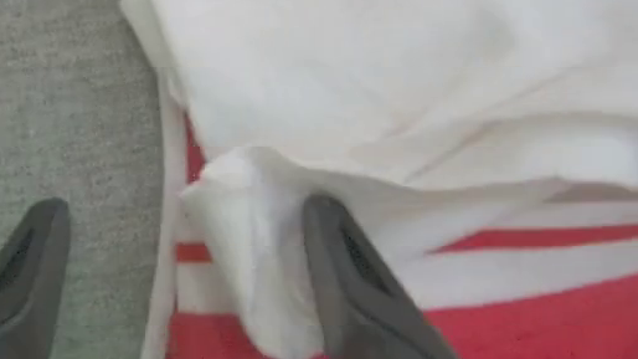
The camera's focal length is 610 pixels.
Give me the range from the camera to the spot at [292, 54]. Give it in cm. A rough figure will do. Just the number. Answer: 11
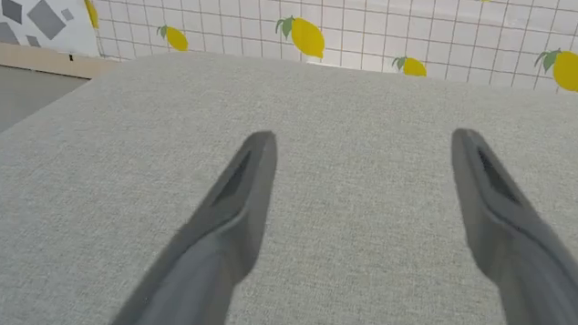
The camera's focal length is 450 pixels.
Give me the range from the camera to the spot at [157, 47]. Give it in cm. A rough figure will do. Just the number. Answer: 116
